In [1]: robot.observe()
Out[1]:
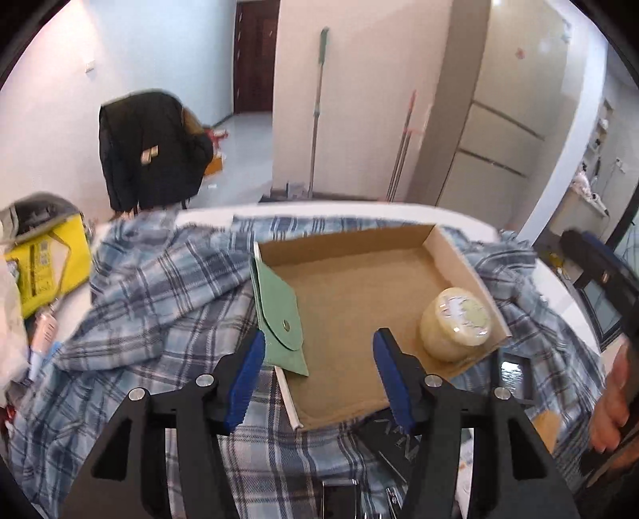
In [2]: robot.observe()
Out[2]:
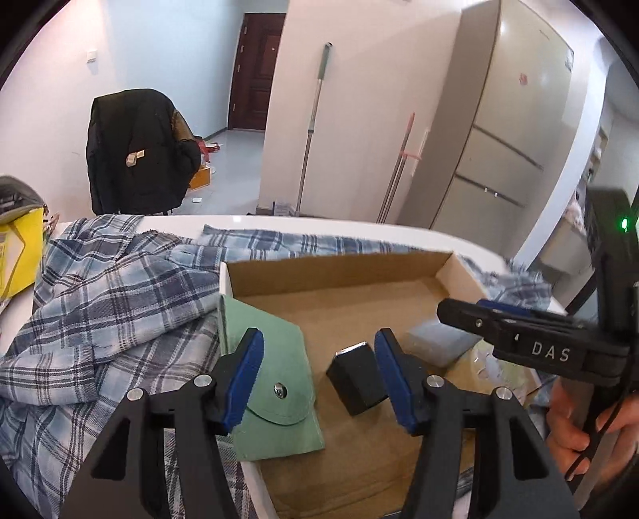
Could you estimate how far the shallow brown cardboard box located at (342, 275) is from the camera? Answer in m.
0.219
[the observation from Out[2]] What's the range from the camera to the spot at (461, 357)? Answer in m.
0.155
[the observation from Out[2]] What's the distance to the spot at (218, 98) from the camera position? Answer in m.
2.718
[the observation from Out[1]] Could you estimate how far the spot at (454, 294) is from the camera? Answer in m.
0.221
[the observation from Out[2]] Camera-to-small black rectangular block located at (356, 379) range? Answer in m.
0.138
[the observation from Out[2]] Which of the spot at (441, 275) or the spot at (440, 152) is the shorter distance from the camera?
spot at (441, 275)
